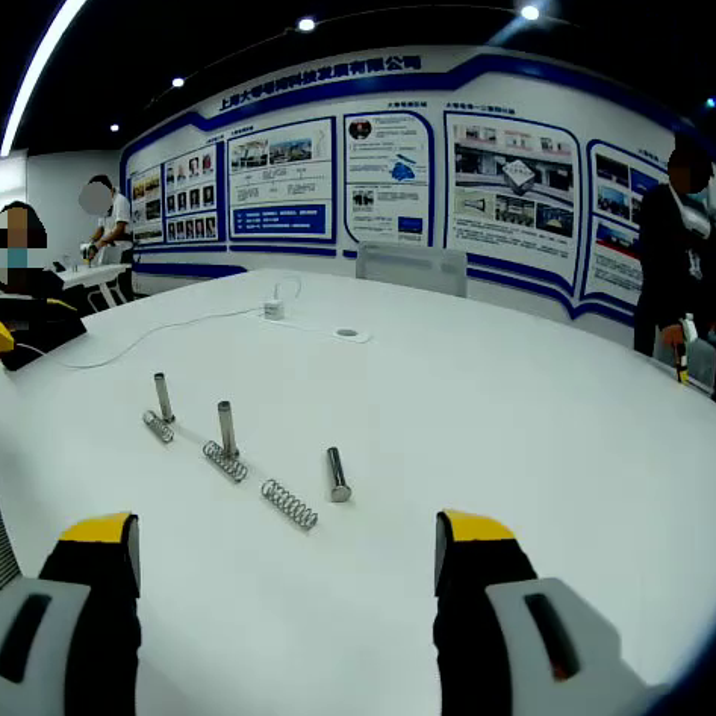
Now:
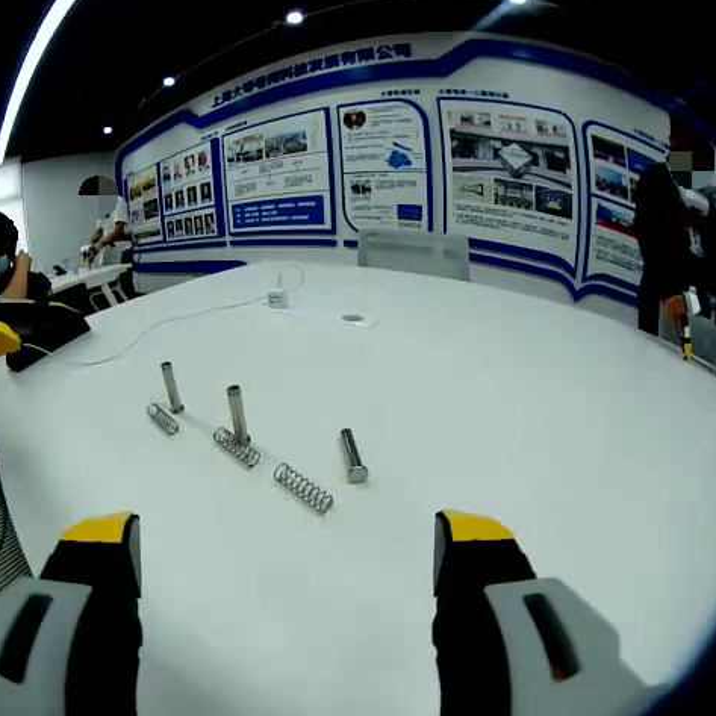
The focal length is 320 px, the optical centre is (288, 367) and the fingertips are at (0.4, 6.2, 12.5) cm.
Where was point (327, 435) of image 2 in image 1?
[315, 451]
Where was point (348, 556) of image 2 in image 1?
[331, 572]
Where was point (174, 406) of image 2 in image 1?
[166, 416]
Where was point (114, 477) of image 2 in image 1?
[107, 481]
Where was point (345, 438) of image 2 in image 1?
[331, 456]
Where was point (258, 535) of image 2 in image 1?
[244, 548]
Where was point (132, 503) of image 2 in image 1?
[127, 505]
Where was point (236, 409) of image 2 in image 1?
[226, 424]
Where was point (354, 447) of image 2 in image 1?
[340, 466]
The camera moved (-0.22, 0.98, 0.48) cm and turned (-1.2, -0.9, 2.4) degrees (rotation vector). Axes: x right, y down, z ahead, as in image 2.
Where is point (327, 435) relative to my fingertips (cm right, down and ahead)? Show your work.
Match in image 1: (315, 451)
Lens distortion: small
Corrected for the turn = (315, 451) rotated by (1.2, 0.9, -2.4) degrees = (323, 443)
Parallax in y = 443 − 435 = 8 px, too small to triangulate
Depth by eye ≈ 29.2 cm
Right of the camera = (x − centre x) × depth ÷ focal length = (327 − 288) × 29.2 ÷ 320 = 3.6 cm
Down from the camera = (y − centre y) × depth ÷ focal length = (435 − 367) × 29.2 ÷ 320 = 6.2 cm
From the fingertips = (right, down, depth) − fingertips = (3.6, 6.2, 29.2) − (0.4, 6.2, 12.5) = (3.2, 0.0, 16.7) cm
If I closed now, would that point be between the fingertips? no
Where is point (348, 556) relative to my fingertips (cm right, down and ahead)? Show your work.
Match in image 1: (331, 572)
Lens distortion: too large to triangulate
Depth by eye ≈ 17.7 cm
Right of the camera ≈ 3.9 cm
Down from the camera ≈ 12.2 cm
From the fingertips = (right, down, depth) − fingertips = (3.9, 12.2, 17.7) − (0.4, 6.2, 12.5) = (3.5, 6.0, 5.2) cm
If I closed now, would that point be between the fingertips? no
